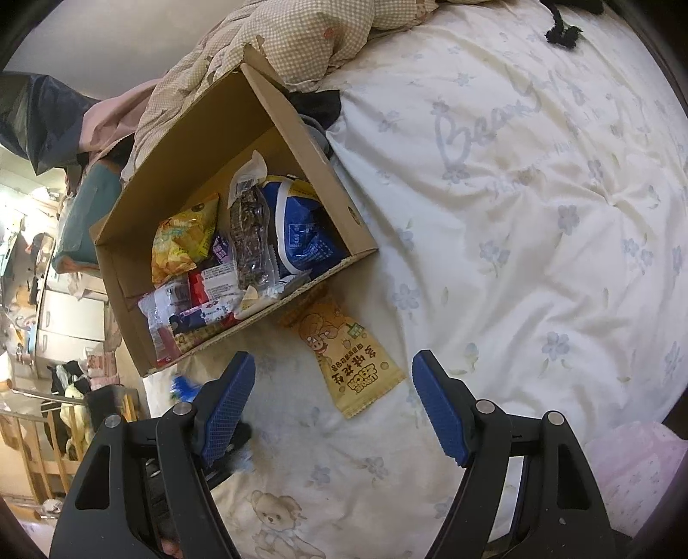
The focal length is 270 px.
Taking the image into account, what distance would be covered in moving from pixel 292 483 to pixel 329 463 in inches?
2.11

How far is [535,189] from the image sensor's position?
15.0 centimetres

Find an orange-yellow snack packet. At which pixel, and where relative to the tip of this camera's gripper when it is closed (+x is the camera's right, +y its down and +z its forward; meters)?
[344, 357], offset (0.008, 0.020, 0.077)

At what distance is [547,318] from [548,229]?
2.56 inches

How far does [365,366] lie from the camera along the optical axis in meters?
0.202

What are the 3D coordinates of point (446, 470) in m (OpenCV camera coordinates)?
(0.085, 0.138, 0.149)

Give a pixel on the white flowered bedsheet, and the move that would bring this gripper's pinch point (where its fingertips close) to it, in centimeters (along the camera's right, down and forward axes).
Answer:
[516,214], offset (13.7, -9.0, 3.1)

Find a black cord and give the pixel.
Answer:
(559,30)

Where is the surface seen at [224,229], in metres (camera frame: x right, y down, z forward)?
(-0.124, -0.064, 0.280)

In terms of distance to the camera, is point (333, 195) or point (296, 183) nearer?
point (333, 195)

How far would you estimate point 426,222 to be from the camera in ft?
0.662

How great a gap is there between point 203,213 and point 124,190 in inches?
3.85

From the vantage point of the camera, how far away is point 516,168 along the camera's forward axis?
0.162m

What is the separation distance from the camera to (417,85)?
22.9cm

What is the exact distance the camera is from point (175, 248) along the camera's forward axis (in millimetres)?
231

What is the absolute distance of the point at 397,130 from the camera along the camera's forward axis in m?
0.229

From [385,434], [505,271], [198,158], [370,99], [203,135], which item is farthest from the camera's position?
[370,99]

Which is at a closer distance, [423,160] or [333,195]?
[333,195]

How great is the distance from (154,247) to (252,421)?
22.0cm

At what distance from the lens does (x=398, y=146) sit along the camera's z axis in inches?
8.91

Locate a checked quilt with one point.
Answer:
(300, 38)

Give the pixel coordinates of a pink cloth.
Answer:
(636, 464)
